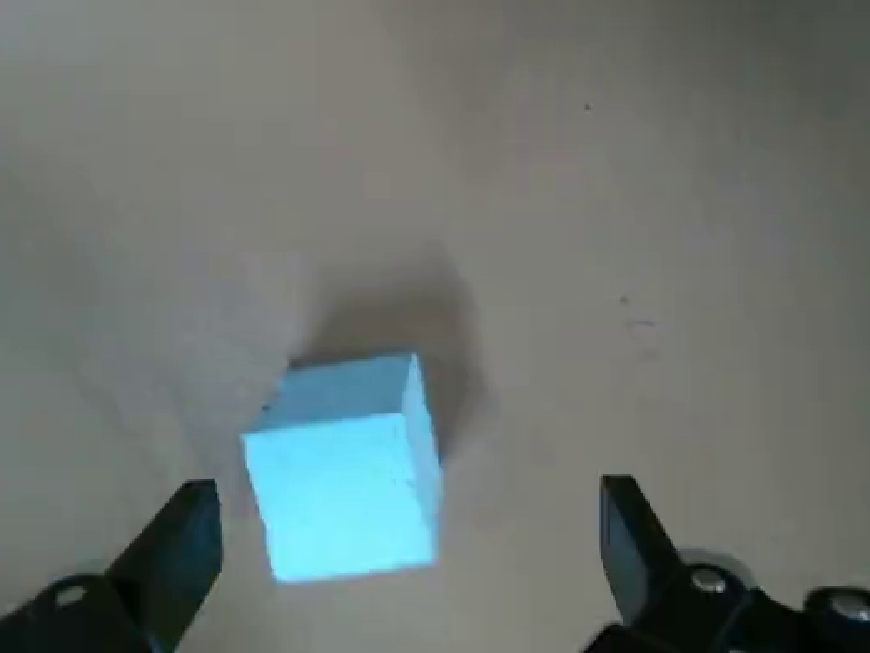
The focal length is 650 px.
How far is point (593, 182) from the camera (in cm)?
26.3
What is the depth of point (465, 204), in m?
0.266
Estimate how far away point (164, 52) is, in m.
0.256
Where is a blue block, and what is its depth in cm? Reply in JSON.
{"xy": [343, 451], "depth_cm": 22.7}
